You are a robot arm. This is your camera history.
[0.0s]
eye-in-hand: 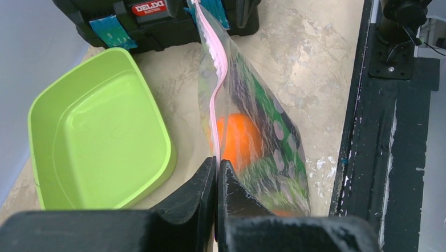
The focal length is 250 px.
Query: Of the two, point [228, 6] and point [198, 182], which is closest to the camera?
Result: point [198, 182]
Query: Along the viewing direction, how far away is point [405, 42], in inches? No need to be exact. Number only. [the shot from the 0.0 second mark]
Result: 17
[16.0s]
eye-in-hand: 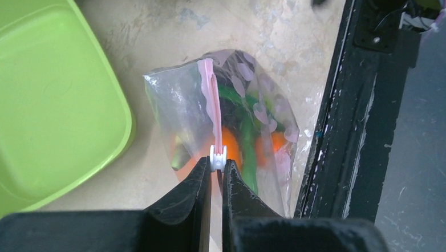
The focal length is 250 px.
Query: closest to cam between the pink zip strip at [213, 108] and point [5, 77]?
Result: pink zip strip at [213, 108]
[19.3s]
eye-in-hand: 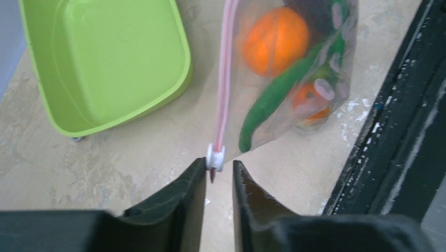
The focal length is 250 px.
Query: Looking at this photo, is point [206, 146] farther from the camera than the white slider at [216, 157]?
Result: yes
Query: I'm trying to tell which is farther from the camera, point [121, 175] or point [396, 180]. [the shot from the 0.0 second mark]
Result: point [121, 175]
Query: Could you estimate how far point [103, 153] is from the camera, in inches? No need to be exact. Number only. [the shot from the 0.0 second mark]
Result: 22
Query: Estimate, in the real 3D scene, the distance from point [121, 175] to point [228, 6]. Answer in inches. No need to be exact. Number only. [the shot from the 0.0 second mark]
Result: 16
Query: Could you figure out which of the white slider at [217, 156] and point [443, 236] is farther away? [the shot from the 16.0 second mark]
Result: point [443, 236]
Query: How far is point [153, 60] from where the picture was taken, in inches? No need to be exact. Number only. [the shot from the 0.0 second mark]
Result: 25
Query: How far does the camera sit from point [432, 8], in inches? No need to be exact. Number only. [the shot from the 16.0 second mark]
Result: 17
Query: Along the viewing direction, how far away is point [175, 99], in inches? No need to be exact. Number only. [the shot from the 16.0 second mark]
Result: 7
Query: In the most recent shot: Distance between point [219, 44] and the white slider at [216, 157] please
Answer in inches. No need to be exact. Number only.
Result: 14
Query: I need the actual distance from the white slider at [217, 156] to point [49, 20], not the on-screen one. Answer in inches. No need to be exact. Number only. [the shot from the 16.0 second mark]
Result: 20
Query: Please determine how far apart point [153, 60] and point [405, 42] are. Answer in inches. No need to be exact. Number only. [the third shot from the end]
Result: 22
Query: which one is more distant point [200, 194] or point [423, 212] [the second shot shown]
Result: point [423, 212]
